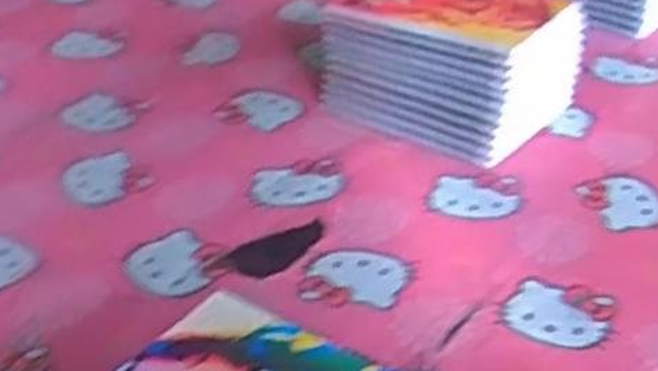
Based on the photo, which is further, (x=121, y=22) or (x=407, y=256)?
(x=121, y=22)

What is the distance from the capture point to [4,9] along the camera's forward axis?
128.8 cm

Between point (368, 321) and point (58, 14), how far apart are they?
72.2 cm

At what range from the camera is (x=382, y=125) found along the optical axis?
0.956 m

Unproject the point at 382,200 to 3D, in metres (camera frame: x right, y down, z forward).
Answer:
(0.048, 0.014, 0.880)

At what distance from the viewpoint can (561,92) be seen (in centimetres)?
98.8

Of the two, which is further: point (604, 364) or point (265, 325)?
point (604, 364)

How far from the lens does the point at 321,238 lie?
83.8 centimetres

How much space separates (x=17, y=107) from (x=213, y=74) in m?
0.204

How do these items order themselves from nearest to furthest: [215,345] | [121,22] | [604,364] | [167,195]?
[215,345], [604,364], [167,195], [121,22]

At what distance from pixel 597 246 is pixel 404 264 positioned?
0.542ft

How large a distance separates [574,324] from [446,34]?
29.8 cm

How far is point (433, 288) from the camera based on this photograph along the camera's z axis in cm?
76.8

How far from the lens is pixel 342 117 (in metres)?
0.979

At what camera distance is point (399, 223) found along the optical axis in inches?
33.38

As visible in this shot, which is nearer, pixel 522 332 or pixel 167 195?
pixel 522 332

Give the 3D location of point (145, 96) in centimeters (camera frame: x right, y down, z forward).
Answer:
(-19.2, -9.3, 106.6)

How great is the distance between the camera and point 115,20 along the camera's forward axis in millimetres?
1254

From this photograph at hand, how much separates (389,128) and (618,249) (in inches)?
10.19

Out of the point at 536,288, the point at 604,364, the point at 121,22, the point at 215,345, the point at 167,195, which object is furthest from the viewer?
the point at 121,22

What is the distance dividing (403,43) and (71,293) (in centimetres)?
37.0

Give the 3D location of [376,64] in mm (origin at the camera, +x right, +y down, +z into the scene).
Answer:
(46, -114, 941)

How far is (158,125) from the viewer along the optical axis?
99.2 cm
